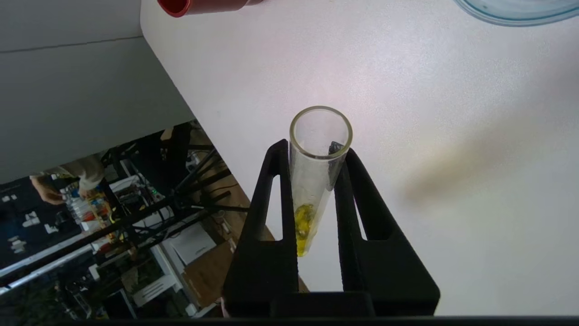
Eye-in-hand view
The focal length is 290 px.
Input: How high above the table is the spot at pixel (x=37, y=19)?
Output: Around 151 millimetres
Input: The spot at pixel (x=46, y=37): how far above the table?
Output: Around 146 millimetres
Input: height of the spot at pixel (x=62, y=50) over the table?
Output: Around 129 millimetres
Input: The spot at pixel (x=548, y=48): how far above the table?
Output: Around 0 millimetres
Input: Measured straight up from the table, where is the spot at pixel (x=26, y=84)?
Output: Around 191 millimetres
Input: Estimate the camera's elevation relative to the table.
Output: Around 227 millimetres
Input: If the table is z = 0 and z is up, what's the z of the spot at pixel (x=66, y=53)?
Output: Around 124 millimetres
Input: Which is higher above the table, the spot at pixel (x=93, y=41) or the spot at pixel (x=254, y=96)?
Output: The spot at pixel (x=93, y=41)
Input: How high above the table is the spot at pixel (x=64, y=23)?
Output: Around 119 millimetres
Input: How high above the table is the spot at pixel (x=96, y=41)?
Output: Around 77 millimetres
